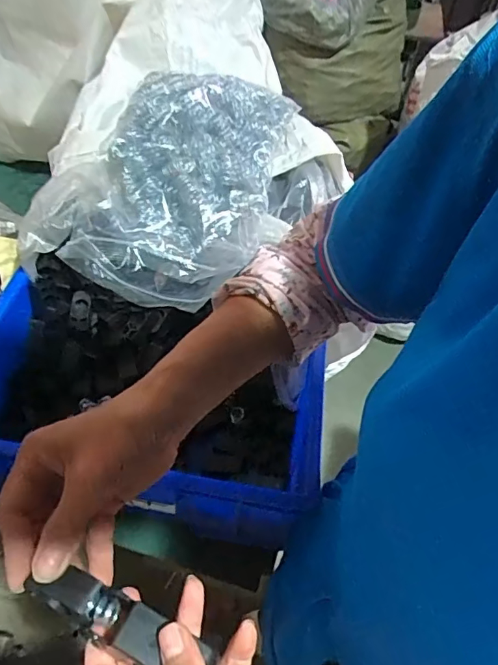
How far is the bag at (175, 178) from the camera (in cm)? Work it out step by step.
Edge pixels: (35, 278), (257, 84)
Real span ≈ 29.1 cm
Span in the image = √((257 - 35)² + (278 - 84)²) = 295 px
Focal length ≈ 490 px
Depth = focal length × real span / span in the image = 490 × 29.1 / 295 = 48.3 cm
